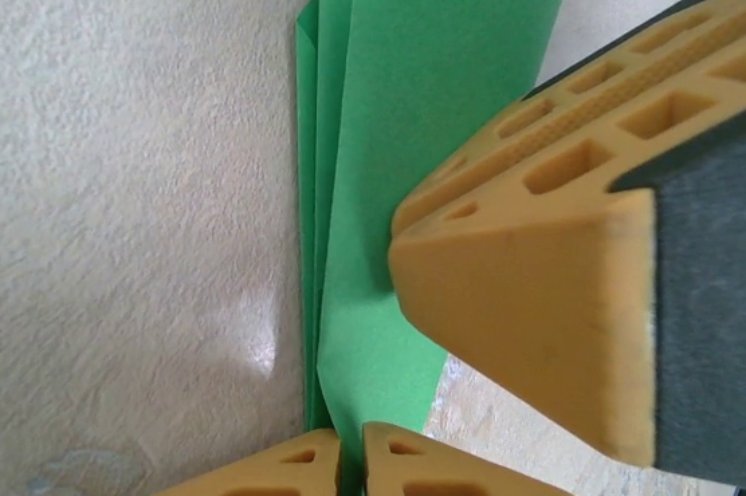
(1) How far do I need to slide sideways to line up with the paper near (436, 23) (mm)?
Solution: 15 millimetres right
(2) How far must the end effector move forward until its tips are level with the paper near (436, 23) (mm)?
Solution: ~32 millimetres
